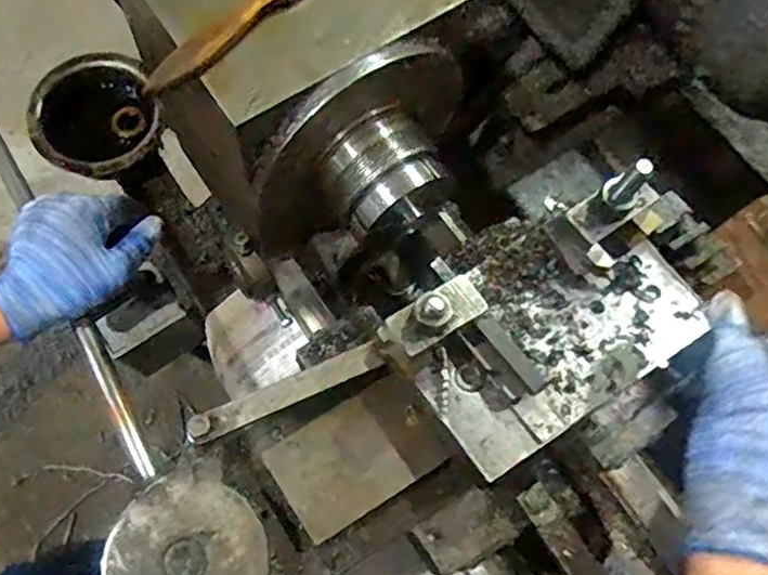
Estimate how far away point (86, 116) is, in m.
0.61
